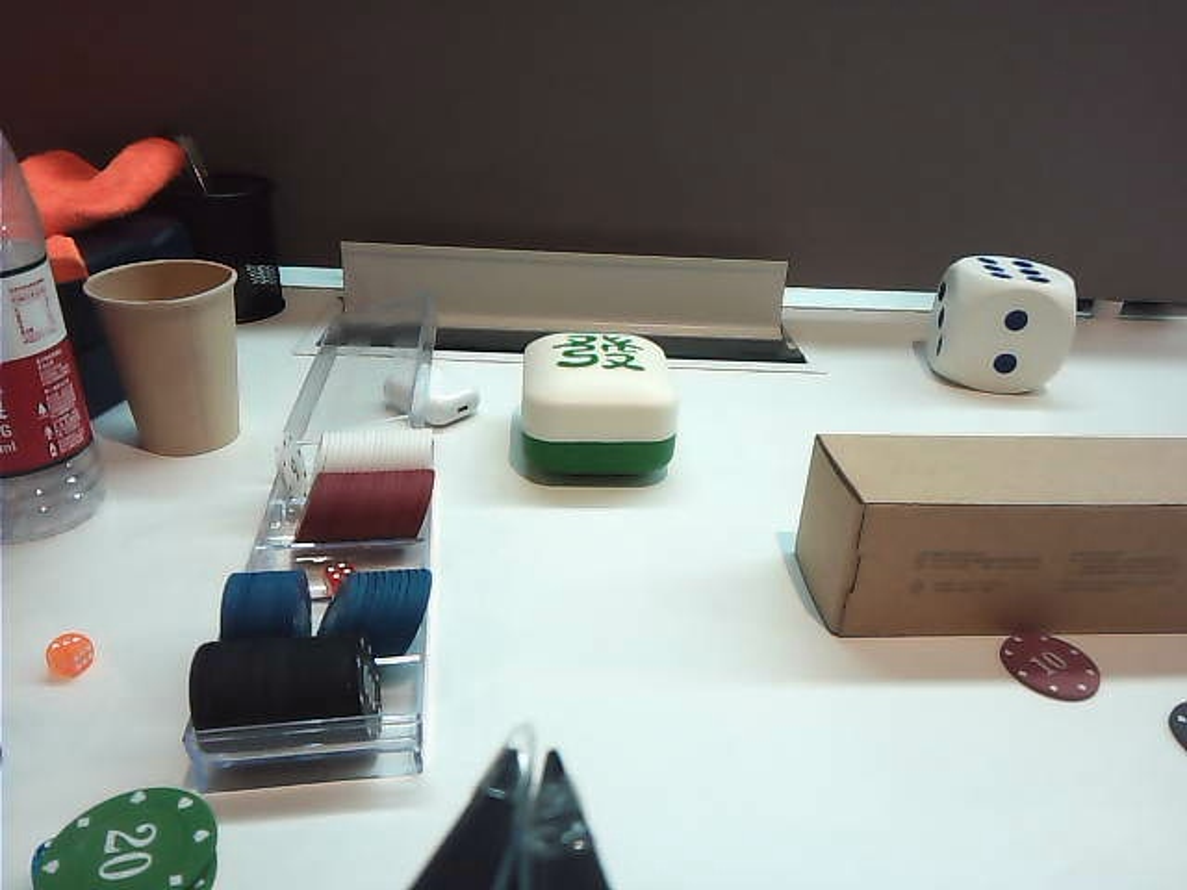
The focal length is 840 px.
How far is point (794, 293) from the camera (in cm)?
76.6
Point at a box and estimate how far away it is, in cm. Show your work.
Pixel: (930, 533)
Edges: (991, 436), (991, 633)
Size in pixels = 633 - 436 = 197 px
Actual size: about 8.9 cm
Distance from the camera = focal length * actual size / size in pixels = 840 * 8.9 / 197 = 37.9 cm
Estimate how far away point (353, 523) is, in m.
0.38
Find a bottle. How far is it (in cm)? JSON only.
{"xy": [51, 471], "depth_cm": 39.2}
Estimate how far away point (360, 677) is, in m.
0.28
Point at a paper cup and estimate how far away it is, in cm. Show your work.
Pixel: (167, 310)
Edges: (158, 262), (164, 453)
Size in pixels = sqrt((164 - 158)^2 + (453 - 262)^2) = 191 px
Actual size: about 10.8 cm
Distance from the camera = focal length * actual size / size in pixels = 840 * 10.8 / 191 = 47.5 cm
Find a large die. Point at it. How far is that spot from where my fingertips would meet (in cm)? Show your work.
Where the fingertips would meet: at (527, 784), depth: about 9.5 cm
Large die: at (1004, 310), depth: about 58.9 cm
Forward = object depth - fingertip depth = 58.9 - 9.5 = 49.4 cm
Right of the fingertips: about 28.4 cm
Down from the fingertips: about -13.3 cm
Total distance = sqrt(forward^2 + right^2 + down^2) = sqrt(49.4^2 + 28.4^2 + (-13.3)^2) = 58.5 cm
